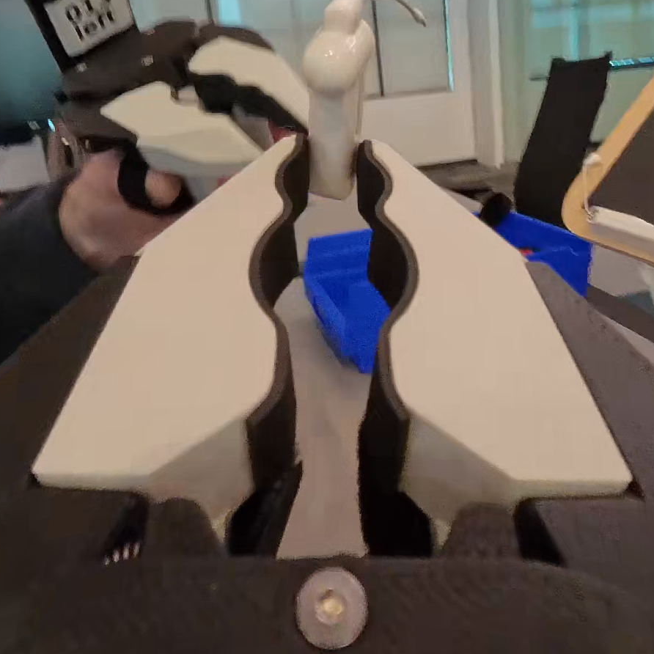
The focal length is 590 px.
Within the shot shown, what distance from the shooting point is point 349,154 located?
0.13 metres

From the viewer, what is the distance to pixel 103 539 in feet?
0.21

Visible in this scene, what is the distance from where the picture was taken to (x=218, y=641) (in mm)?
54

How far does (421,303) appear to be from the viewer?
0.09 metres

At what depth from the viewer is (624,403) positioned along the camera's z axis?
7.6 cm

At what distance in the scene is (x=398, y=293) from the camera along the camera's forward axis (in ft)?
0.34

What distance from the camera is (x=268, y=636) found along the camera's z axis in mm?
55

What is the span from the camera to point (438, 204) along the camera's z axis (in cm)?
10.6

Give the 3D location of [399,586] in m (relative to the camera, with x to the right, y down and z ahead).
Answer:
(0.006, 0.021, 0.057)

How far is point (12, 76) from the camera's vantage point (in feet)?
11.23
